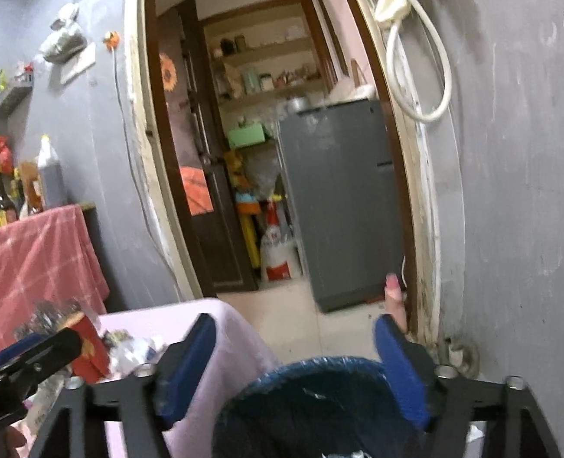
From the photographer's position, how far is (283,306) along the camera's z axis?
4.285 feet

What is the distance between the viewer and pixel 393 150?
719 millimetres

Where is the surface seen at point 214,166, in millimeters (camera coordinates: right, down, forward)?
(-371, -347, 1417)

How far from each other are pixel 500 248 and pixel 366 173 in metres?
0.61

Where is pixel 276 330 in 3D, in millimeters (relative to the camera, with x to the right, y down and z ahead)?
(-25, 446, 1119)

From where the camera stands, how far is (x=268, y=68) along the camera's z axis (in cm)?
177.5

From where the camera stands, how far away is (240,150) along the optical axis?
177.5 centimetres

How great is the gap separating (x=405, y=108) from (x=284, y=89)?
1.50m

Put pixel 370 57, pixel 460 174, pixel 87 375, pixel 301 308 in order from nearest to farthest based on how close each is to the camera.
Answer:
pixel 87 375 → pixel 460 174 → pixel 370 57 → pixel 301 308

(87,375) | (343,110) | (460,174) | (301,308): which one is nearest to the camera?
(87,375)

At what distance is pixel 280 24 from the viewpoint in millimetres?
1668

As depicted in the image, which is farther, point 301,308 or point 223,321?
point 301,308

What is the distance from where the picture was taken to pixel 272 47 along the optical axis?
1.65 meters

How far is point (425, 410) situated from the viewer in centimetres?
5.5

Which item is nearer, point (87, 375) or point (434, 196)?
point (87, 375)

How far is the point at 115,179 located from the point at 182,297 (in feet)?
1.33

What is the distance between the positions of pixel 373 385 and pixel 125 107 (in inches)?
34.31

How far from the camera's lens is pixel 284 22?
166.2 centimetres

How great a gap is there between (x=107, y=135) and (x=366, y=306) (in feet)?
3.90

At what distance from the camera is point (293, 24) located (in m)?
1.66

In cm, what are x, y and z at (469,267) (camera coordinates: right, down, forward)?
(53.6, 10.3, 62.1)

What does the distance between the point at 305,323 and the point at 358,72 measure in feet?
4.40

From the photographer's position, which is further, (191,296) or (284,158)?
(284,158)
